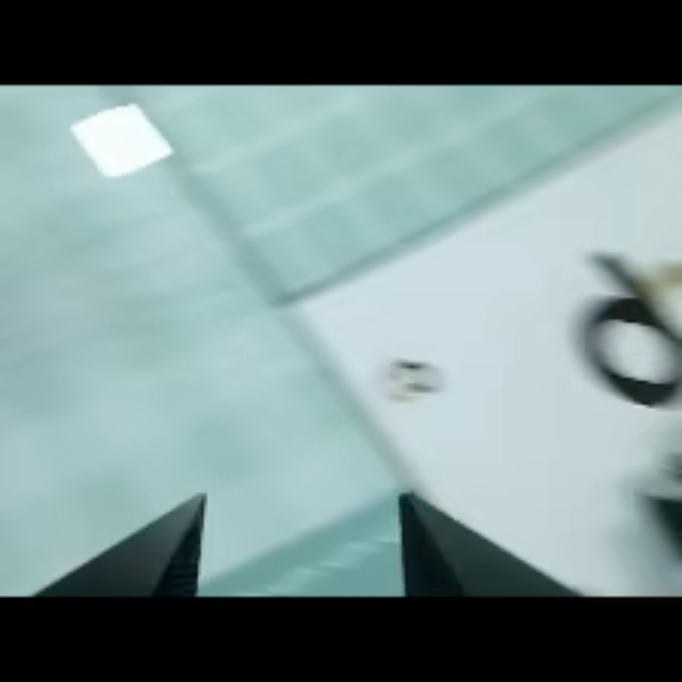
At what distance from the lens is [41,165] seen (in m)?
0.489

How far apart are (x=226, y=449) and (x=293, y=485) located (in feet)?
0.154

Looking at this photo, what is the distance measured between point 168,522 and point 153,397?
10.75 inches

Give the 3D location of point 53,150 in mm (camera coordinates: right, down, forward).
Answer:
(-172, -161, 494)

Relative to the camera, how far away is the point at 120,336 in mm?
448

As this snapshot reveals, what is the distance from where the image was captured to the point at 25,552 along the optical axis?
41.1 cm

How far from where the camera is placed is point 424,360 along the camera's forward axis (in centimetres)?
45.3

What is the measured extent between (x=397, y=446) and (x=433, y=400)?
39 millimetres

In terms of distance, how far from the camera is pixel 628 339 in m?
0.461

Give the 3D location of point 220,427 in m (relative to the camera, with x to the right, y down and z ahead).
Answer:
(-0.047, 0.030, 0.433)

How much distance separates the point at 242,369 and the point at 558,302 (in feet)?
0.709

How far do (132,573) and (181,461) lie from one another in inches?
11.33

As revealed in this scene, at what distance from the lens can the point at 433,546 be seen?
162 millimetres

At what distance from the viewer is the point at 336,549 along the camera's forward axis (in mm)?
416

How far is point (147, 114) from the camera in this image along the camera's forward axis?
1.662 ft

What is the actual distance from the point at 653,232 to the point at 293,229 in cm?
24.8

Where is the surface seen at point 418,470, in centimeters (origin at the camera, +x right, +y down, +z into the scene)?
(7.6, 5.7, 43.2)

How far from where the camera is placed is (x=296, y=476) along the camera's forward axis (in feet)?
1.404
